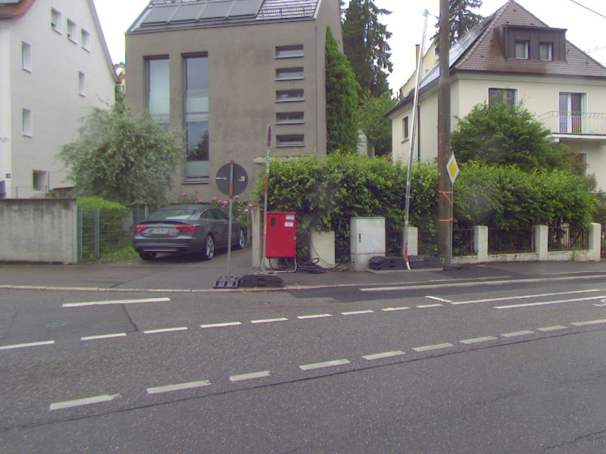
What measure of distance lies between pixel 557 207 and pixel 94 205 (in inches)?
527

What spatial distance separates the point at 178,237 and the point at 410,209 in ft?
19.4

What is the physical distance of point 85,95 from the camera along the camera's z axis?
28745 millimetres

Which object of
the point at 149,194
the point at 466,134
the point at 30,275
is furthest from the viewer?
the point at 466,134

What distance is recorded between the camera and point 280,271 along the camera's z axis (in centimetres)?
1060

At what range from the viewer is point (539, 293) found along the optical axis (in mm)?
8562

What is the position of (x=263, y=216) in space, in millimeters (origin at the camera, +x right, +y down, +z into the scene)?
(-734, -192, 9123)

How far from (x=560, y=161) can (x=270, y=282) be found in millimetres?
14378

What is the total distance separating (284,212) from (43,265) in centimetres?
560

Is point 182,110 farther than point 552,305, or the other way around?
point 182,110

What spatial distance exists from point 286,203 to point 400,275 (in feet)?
10.5

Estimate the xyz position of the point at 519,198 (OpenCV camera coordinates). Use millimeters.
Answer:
(6613, -849, 14441)

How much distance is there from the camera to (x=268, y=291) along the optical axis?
847 centimetres

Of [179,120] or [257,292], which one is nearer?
[257,292]

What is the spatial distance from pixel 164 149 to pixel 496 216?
10.3m

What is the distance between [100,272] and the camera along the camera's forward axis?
10025 mm

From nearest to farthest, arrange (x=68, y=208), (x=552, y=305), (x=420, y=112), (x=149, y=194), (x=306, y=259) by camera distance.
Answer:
(x=552, y=305) < (x=306, y=259) < (x=68, y=208) < (x=149, y=194) < (x=420, y=112)

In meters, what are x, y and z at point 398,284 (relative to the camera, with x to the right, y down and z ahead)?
(1.85, 1.07, 9.29)

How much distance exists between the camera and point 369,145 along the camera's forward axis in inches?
1717

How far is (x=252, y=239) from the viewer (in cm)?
1135

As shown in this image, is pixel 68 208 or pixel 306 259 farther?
pixel 68 208

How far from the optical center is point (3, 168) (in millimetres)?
22463

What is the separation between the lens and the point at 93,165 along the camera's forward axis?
1497 cm
